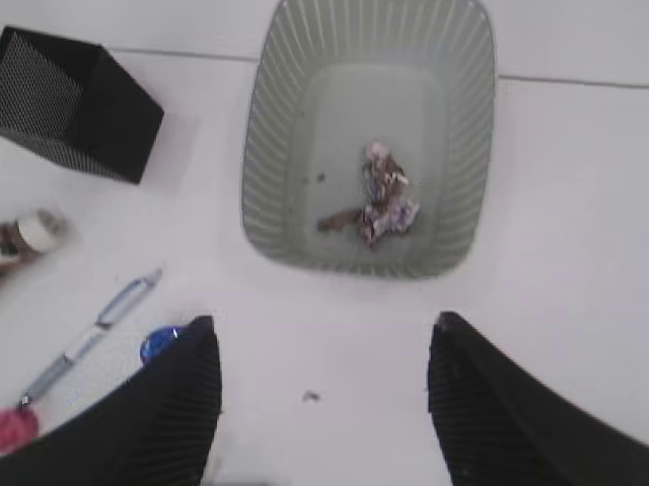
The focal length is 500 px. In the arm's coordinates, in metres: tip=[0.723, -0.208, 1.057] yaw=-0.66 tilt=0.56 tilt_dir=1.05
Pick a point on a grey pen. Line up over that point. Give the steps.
Grey pen: pixel (134, 293)
Where the gripper would land: (345, 297)
Offset right in the picture ≈ -0.168 m
Offset up in the picture ≈ 0.006 m
Picture right, in the arm's axes = (cos(yaw), sin(yaw)) = (cos(-0.66), sin(-0.66)) = (0.790, -0.613)
Picture up, in the arm's axes = (-sin(yaw), cos(yaw)) = (0.613, 0.790)
Move = offset right · picture right + offset up · picture up = -0.168 · (0.790, -0.613) + 0.006 · (0.613, 0.790) = (-0.129, 0.108) m
New position = tip + move = (0.723, -0.208) + (-0.129, 0.108) = (0.594, -0.100) m
Distance to move = √((-0.129)² + 0.108²) = 0.168 m
Lined up to begin with (within 0.02 m)? 0.168 ≥ 0.02, so no
